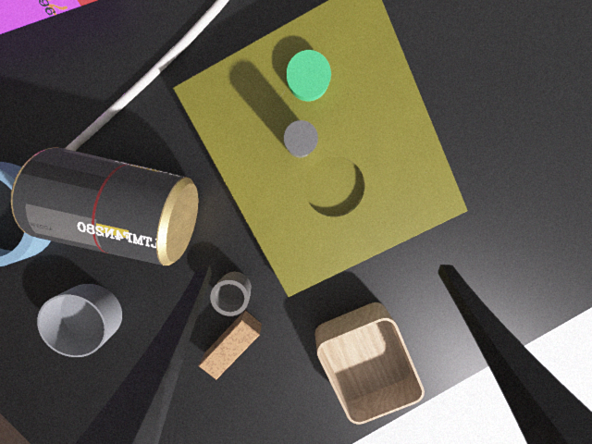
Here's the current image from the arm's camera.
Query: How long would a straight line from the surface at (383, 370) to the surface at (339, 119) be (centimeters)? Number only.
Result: 25.4
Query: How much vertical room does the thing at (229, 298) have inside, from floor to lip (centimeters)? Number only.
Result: 2.4
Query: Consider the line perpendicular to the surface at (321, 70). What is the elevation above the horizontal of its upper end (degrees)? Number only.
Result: 90
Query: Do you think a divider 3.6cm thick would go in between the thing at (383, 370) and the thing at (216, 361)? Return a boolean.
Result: true
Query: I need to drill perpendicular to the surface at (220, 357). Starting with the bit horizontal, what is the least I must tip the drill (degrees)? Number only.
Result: 90
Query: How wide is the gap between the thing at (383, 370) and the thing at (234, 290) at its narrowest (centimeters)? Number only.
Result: 7.6
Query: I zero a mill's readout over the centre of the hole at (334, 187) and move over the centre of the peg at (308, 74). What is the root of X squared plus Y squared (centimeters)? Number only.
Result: 9.0
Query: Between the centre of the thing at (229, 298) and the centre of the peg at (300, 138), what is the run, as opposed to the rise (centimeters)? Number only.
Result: 15.0
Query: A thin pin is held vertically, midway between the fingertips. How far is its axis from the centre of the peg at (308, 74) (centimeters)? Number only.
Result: 10.8
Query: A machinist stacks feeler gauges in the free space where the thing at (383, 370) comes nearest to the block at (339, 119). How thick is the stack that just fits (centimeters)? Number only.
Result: 5.0
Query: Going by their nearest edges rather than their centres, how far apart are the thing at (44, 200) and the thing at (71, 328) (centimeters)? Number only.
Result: 5.4
